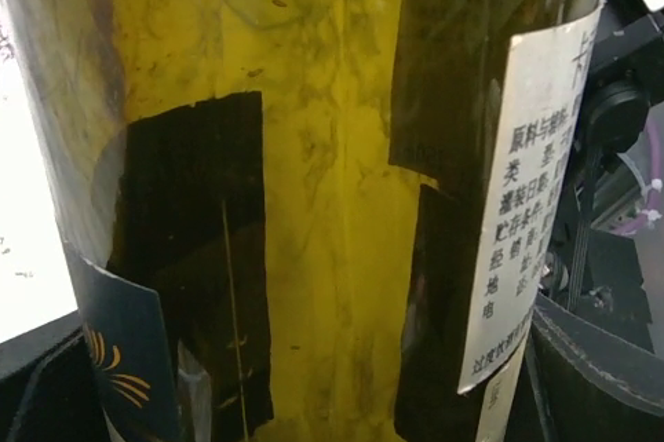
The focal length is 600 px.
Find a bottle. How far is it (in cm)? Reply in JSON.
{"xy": [306, 32], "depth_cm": 5.6}
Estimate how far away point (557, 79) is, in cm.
6.4
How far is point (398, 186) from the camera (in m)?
0.063
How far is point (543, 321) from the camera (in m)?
0.095
